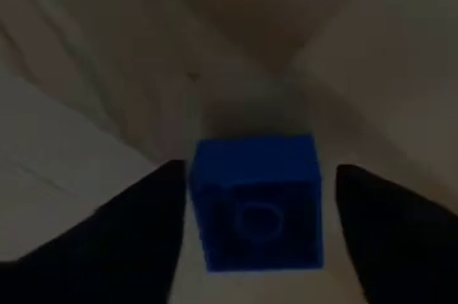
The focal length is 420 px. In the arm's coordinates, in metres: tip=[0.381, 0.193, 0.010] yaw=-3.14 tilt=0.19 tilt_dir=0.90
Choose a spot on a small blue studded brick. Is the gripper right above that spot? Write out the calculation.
Small blue studded brick: pixel (253, 208)
Where the gripper would land: (266, 175)
Gap right in the picture ≈ -0.003 m
Gap up in the picture ≈ -0.005 m
Picture right, in the arm's axes = (cos(yaw), sin(yaw)) = (cos(-3.14), sin(-3.14)) = (-1.000, -0.002)
Picture up, in the arm's axes = (-sin(yaw), cos(yaw)) = (0.002, -1.000)
Move = gap right * picture right + gap up * picture up = -0.003 * (-1.000, -0.002) + (-0.005) * (0.002, -1.000) = (0.003, 0.005) m
Target = tip + move = (0.381, 0.193) + (0.003, 0.005) = (0.384, 0.198) m
Distance to move = sqrt(0.003^2 + 0.005^2) = 0.006 m
Lined up (within 0.02 m)? 0.006 < 0.02, so yes
